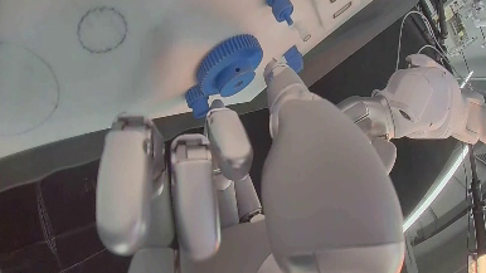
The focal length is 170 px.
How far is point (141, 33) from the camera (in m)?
0.068
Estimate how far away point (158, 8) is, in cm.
6.4
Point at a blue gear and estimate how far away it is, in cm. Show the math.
Location: (228, 67)
Opposite edges: (198, 83), (262, 51)
Size in the image = √((262 − 198)² + (83 − 51)²) = 72 px
Real size ≈ 5.8 cm
Distance = focal length × real size / size in the image = 170 × 5.8 / 72 = 13.7 cm
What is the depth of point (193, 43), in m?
0.102
